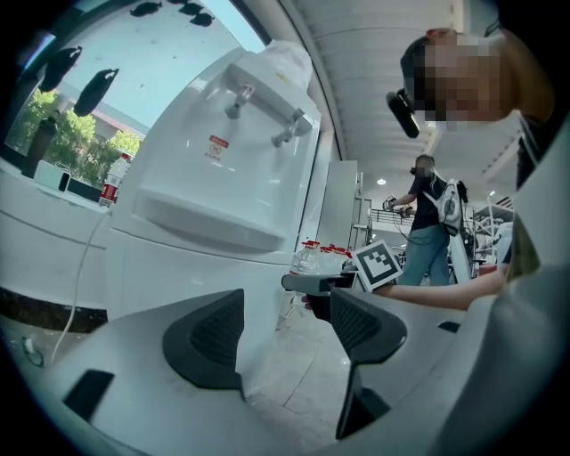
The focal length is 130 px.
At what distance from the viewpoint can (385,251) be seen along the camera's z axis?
186 millimetres

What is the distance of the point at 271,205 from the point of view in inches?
10.33

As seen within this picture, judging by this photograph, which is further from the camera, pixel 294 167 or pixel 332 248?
pixel 332 248

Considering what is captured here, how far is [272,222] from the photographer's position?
0.857ft

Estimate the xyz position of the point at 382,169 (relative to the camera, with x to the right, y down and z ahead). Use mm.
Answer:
(2174, -1328, 2591)

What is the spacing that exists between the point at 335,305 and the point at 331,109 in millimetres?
2662

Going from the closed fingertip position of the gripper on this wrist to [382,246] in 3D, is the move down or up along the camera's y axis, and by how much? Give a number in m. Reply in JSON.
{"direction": "up", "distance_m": 0.022}

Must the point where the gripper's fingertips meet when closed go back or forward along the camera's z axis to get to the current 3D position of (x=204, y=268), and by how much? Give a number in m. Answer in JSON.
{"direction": "forward", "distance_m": 0.056}

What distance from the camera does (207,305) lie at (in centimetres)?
5.8

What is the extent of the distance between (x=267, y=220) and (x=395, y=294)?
0.828 ft

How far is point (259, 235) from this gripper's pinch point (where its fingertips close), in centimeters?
10.3

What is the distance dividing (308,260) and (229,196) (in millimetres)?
908

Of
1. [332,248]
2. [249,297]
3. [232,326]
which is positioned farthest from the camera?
[332,248]

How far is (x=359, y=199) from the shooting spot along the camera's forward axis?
6.088 feet

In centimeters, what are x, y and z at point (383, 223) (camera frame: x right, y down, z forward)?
(565.2, -24.2, 701.8)

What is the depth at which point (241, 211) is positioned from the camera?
224 mm

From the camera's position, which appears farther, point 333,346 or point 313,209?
point 313,209

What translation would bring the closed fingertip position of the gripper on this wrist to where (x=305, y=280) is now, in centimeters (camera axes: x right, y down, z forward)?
(2.1, 3.3, 9.9)

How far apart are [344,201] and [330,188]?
0.279 metres

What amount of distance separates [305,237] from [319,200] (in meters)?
0.542

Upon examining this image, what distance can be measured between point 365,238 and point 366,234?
53 mm

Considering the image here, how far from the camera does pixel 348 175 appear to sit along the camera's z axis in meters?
1.731

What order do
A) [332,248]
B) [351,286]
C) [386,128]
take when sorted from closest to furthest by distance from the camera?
[351,286] < [332,248] < [386,128]

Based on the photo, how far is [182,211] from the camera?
13.0 cm

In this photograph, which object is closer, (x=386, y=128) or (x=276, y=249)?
(x=276, y=249)

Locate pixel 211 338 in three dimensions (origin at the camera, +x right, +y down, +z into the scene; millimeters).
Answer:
(-39, 57, 52)

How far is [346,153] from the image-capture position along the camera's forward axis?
9.336ft
